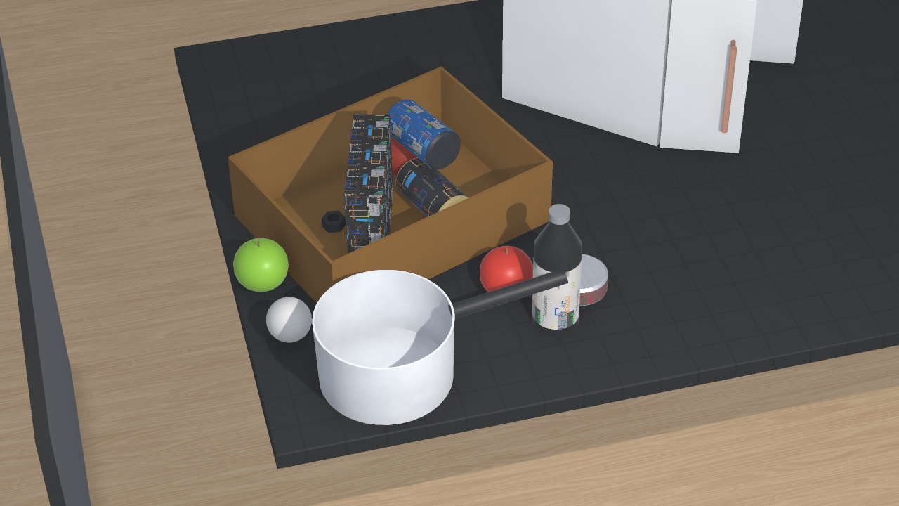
**Is the spot at (778, 47) or is the ball seen at (289, 319) the farther one from the camera?**
The spot at (778, 47) is more distant.

**Could you estimate how far the box seen at (369, 181) is from the camera? (Unit: m)**
Depth: 2.73 metres.

**Tell me how far into the scene the can seen at (423, 134) sits, measured from the camera. (Unit: m)**
Approximately 2.84 metres.

